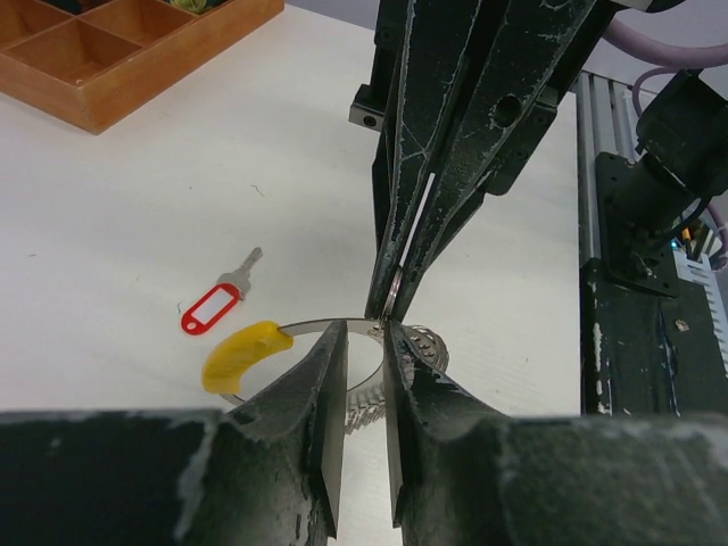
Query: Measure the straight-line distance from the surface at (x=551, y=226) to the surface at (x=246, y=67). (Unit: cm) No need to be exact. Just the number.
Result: 39
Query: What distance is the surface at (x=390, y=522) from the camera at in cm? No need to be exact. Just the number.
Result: 26
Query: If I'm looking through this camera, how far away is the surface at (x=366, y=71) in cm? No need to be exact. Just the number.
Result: 56
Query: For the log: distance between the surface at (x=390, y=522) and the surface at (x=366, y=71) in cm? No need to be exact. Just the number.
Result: 50
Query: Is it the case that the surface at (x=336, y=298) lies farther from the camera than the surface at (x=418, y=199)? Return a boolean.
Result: True
